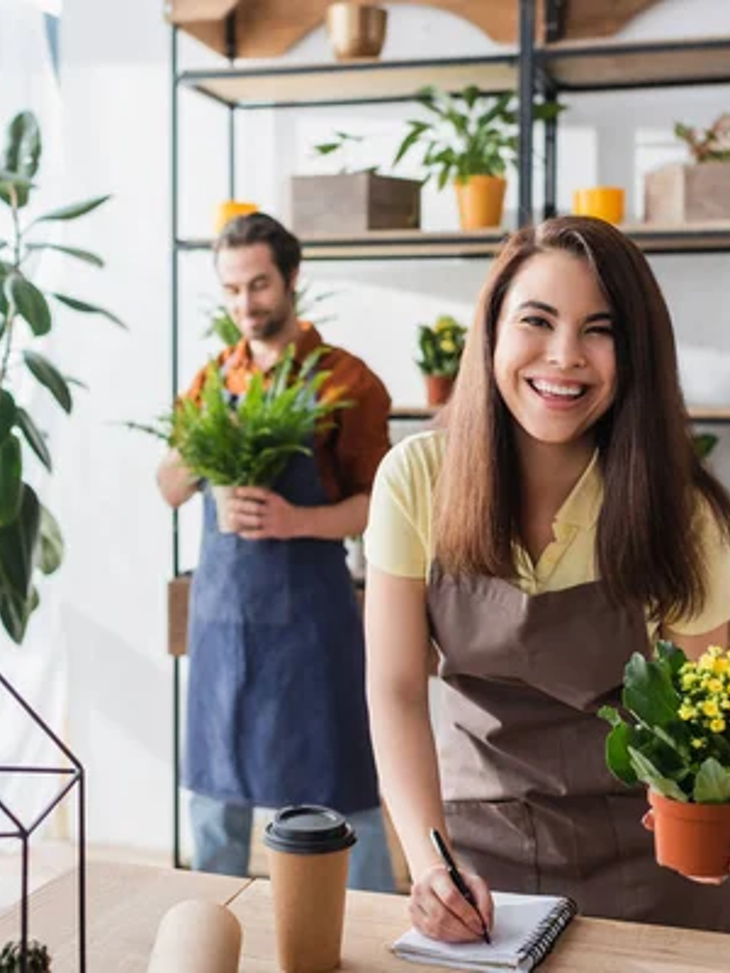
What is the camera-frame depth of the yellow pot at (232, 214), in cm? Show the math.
Edge pixels: (215, 229), (257, 205)
Physical span across the line of sight ≈ 12.0 cm
Span in the image = √((257 − 215)² + (229 − 205)²) = 48 px
Focal length ≈ 1400 px
Distance from the camera = focal length × physical span ÷ span in the image = 1400 × 12.0 ÷ 48 = 350.0 cm
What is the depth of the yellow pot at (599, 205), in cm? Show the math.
Edge pixels: (572, 205), (625, 205)
Physical span across the line of sight ≈ 12.6 cm
Span in the image = 625 − 572 = 53 px
Distance from the camera = focal length × physical span ÷ span in the image = 1400 × 12.6 ÷ 53 = 332.8 cm
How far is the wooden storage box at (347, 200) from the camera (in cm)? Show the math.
Edge pixels: (289, 208), (420, 199)
Physical span across the line of sight ≈ 32.5 cm
Span in the image = √((420 − 289)² + (208 − 199)²) = 131 px
Distance from the camera = focal length × physical span ÷ span in the image = 1400 × 32.5 ÷ 131 = 347.3 cm
